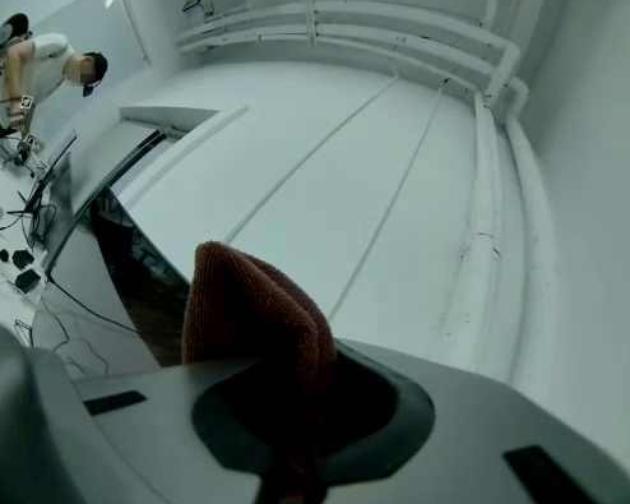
Compute the depth of the reddish-brown cloth @ (258,323) in camera coordinates. In mm, please. Return JSON.
Answer: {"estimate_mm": 87}
Compute the depth of the surface at (297,206) in camera coordinates. In mm, please. Return JSON.
Answer: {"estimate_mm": 486}
Compute the depth of the surface at (307,345) in camera coordinates. In mm, please. Return JSON.
Answer: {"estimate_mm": 78}
